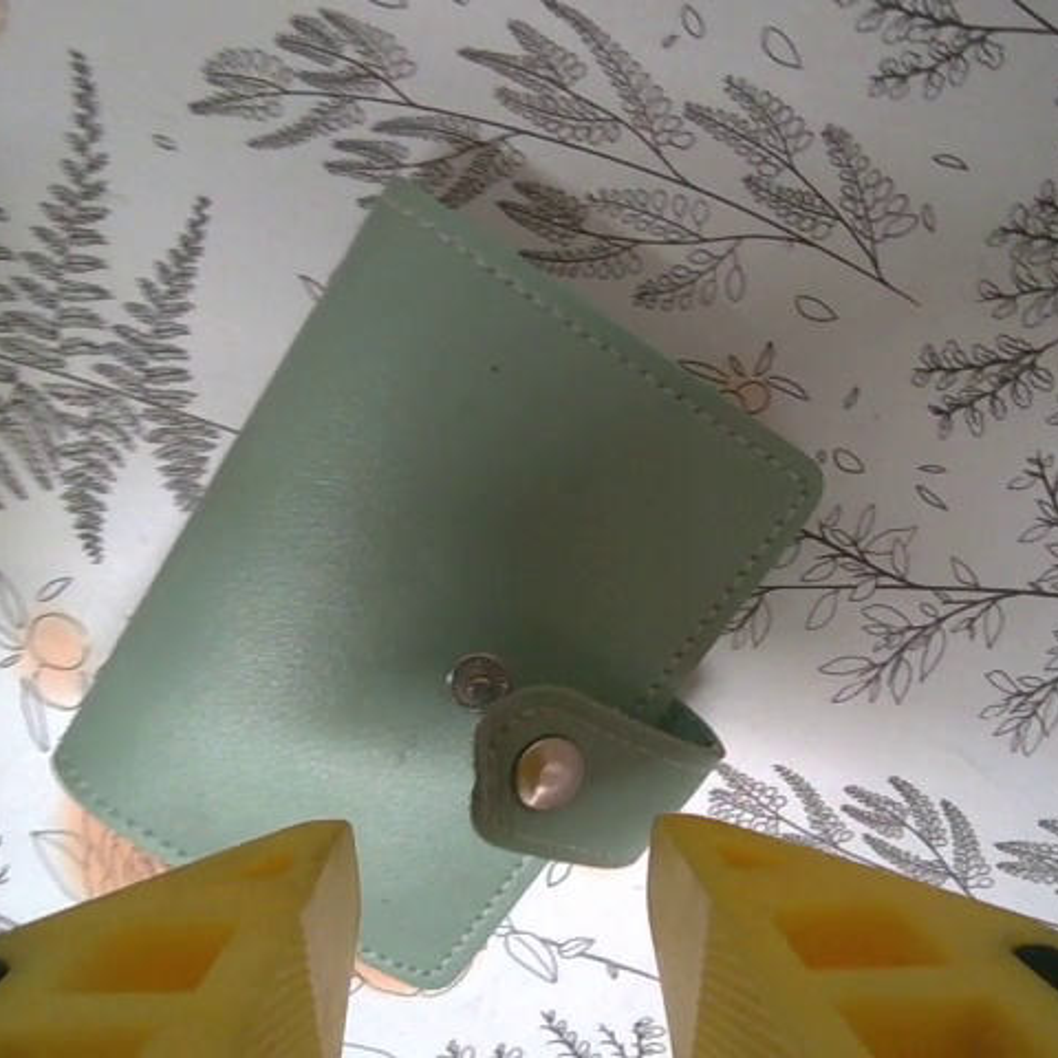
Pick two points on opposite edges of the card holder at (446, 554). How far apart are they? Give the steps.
Physical span ≈ 8.1 cm
Opposite edges: (214, 479), (709, 772)
Apparent span = √((709 − 214)² + (772 − 479)²) = 575 px
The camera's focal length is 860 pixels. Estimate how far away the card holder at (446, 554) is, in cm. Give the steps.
Depth = focal length × physical span / apparent span = 860 × 8.1 / 575 = 12.1 cm
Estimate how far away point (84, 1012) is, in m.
0.058
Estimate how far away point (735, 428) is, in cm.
11.9
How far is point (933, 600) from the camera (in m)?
0.135
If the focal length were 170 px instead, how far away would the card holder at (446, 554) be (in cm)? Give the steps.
Depth = focal length × physical span / apparent span = 170 × 8.1 / 575 = 2.4 cm
